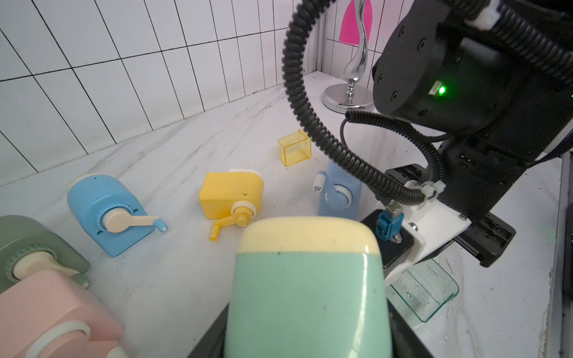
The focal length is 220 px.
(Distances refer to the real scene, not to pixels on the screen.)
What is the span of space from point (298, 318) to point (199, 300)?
0.789 feet

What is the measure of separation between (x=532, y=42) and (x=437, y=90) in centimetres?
3.8

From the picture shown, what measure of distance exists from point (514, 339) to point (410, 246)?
0.714 ft

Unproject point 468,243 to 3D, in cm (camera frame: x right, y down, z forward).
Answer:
(14.2, 4.7, 16.8)

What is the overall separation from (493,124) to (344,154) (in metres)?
0.104

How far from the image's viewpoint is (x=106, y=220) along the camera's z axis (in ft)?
0.864

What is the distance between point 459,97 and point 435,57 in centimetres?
2.6

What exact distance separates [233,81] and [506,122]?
63.3cm

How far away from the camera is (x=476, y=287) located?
0.866 feet

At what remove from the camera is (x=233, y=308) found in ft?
0.238

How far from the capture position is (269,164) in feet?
1.410

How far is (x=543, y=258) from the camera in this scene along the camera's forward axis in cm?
28.9

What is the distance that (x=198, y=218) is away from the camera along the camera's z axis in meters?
0.344

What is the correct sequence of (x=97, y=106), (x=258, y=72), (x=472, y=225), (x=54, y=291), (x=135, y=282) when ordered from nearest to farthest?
(x=472, y=225), (x=54, y=291), (x=135, y=282), (x=97, y=106), (x=258, y=72)

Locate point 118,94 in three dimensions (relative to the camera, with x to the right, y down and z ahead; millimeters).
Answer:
(-344, -162, 486)

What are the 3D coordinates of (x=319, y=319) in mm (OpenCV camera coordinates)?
(9, 37, 63)

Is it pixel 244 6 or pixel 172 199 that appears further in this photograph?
pixel 244 6

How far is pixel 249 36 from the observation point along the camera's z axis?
2.056 ft

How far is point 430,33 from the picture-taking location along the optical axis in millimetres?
104

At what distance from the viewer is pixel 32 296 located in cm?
19.4

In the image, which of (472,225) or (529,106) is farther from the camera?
(472,225)

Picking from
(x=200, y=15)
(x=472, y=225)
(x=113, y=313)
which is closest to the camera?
(x=472, y=225)
